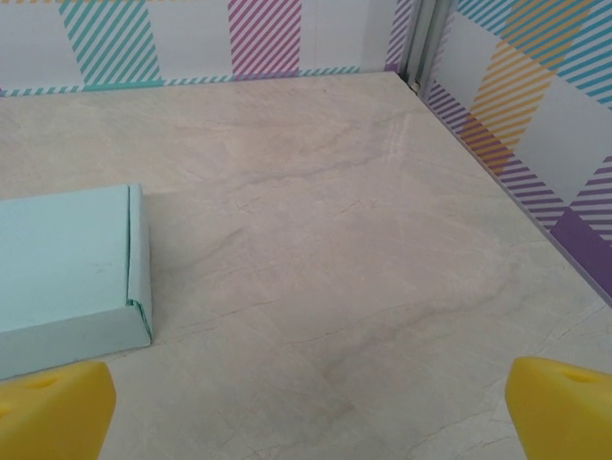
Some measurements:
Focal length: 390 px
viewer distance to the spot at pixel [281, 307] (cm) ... 25.7
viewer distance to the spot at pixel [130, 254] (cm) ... 22.6
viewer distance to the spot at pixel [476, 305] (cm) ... 26.8
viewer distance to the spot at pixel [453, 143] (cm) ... 40.6
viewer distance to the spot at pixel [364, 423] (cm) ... 20.9
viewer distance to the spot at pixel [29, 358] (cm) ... 20.5
